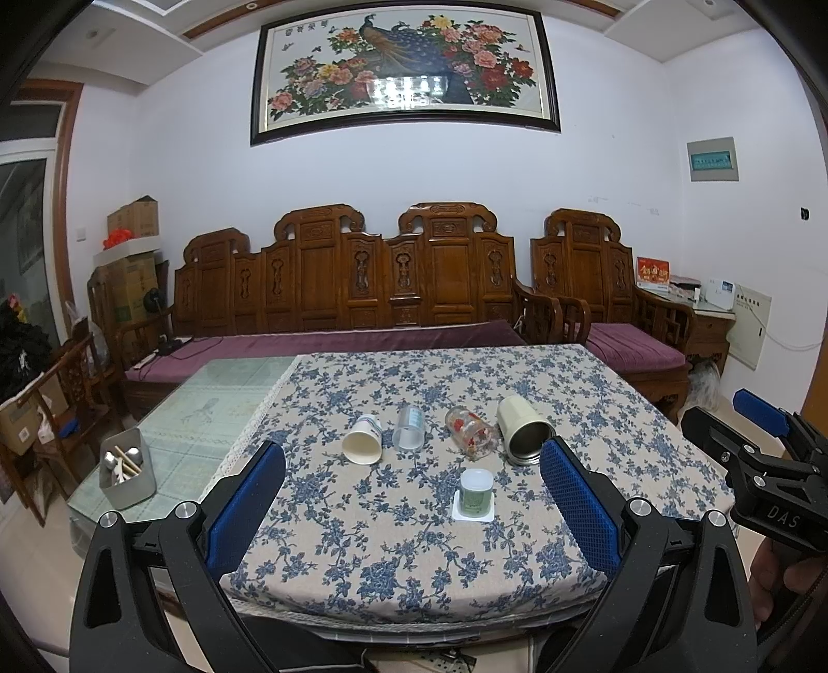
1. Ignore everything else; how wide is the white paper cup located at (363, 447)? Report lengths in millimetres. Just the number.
69
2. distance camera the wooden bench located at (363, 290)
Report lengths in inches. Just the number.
65.3
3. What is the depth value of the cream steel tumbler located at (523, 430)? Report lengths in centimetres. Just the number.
52.9
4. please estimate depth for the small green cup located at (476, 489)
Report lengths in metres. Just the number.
0.400
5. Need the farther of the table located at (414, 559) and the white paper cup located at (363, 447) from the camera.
white paper cup
